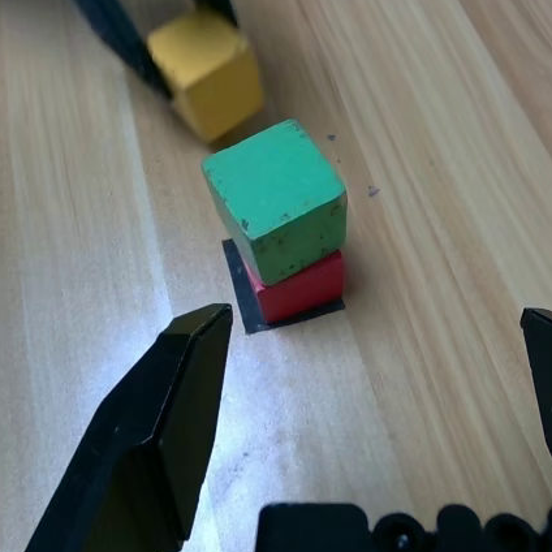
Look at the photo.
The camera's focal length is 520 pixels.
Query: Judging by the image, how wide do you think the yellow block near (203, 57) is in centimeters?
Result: 4.4 centimetres
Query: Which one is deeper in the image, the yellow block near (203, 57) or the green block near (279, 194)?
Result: the yellow block
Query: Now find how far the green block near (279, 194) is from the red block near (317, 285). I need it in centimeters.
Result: 5.8 centimetres
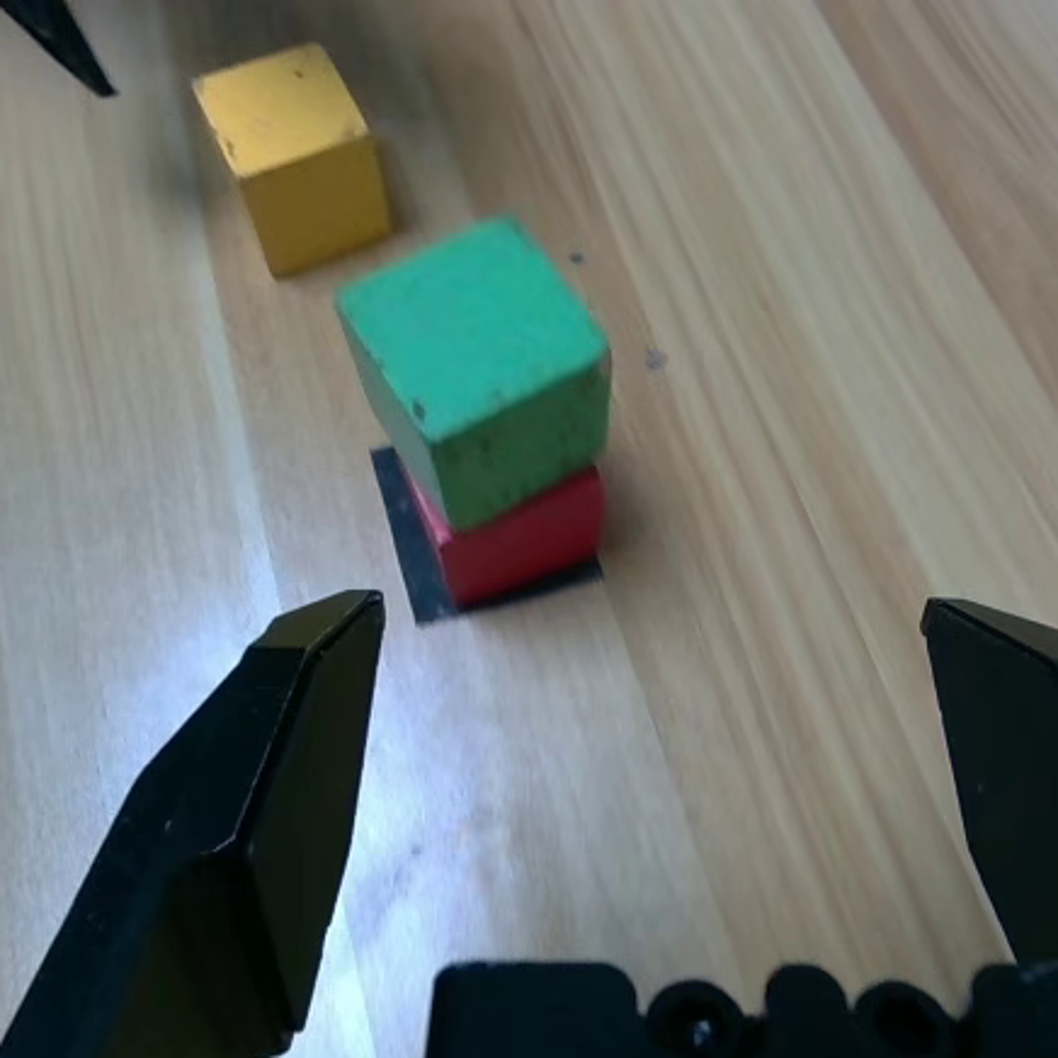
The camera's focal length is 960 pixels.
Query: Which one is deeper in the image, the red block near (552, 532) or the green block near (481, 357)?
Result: the red block
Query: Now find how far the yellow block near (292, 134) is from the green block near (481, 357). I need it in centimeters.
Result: 12.8 centimetres
